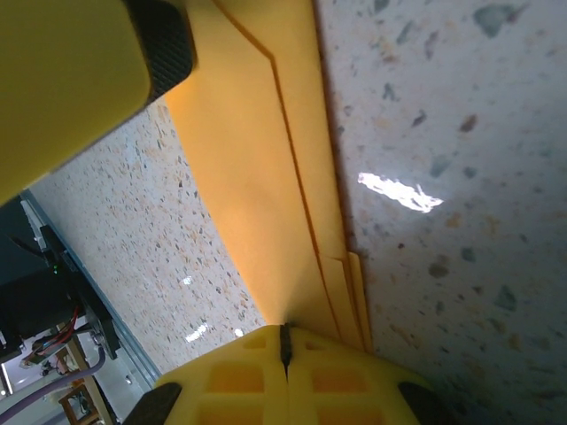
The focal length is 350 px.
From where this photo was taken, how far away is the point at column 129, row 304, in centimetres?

24.0 cm.

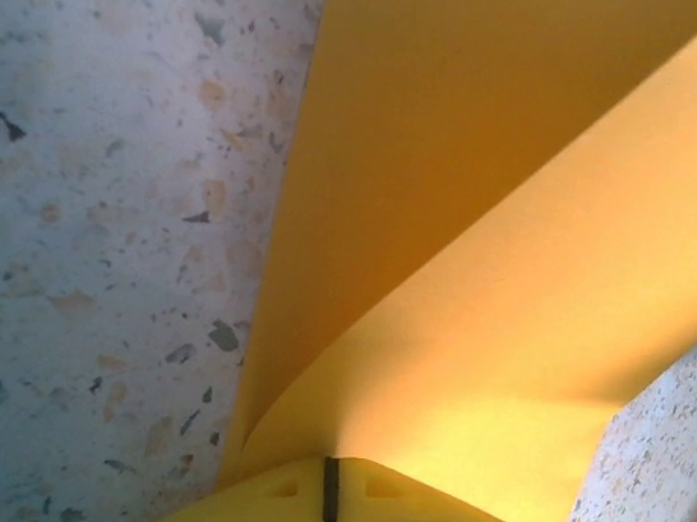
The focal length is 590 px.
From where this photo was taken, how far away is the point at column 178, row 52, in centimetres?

6.2 cm.

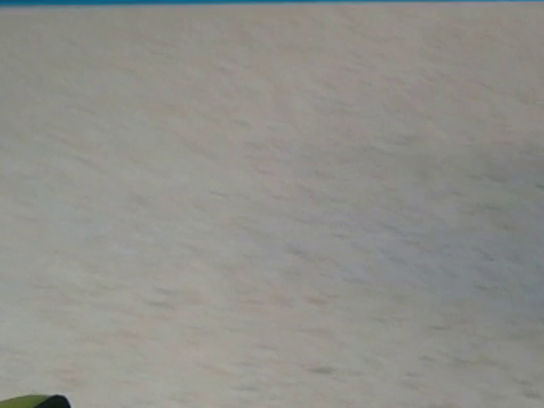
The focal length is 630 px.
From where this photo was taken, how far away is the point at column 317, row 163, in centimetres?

39.6 cm.

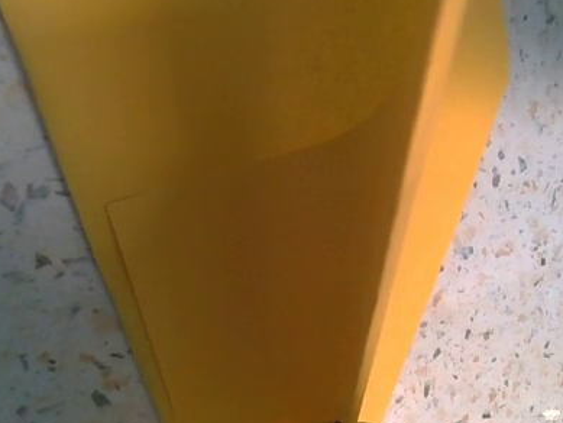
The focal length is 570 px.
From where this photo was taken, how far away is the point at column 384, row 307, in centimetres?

11.1 cm.

